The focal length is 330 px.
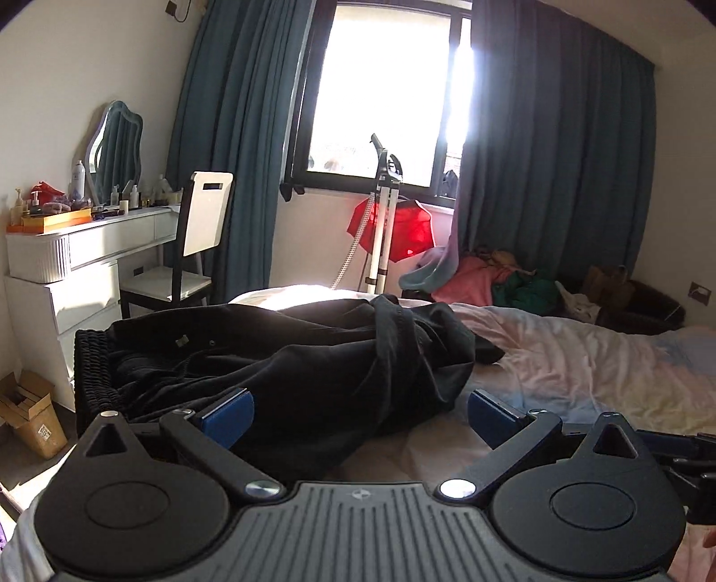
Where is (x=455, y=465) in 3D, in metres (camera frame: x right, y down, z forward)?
(0.118, 0.193, 0.378)

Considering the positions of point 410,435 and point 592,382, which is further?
point 592,382

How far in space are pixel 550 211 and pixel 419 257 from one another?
2.928ft

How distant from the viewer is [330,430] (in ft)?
1.140

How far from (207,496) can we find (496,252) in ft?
6.172

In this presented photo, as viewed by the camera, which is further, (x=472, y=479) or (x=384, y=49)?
(x=384, y=49)

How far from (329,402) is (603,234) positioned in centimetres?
220.6

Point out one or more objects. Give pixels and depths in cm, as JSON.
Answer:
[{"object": "dark woven basket", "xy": [92, 376], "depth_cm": 35.6}, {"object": "bed", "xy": [582, 372], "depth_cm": 64.8}]

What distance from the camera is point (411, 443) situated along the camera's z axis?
1.336ft

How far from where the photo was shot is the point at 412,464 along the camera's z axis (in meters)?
0.371

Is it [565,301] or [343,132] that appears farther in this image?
[343,132]

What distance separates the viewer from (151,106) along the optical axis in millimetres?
1362

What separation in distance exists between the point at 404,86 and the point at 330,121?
1.703 feet

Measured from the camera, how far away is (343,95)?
176.7 cm

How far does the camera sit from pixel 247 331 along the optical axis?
1.677 feet

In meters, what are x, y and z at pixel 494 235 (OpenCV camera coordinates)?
(0.765, -0.443, 1.792)

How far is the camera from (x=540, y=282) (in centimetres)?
141.2

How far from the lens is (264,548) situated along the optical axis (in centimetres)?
4.4
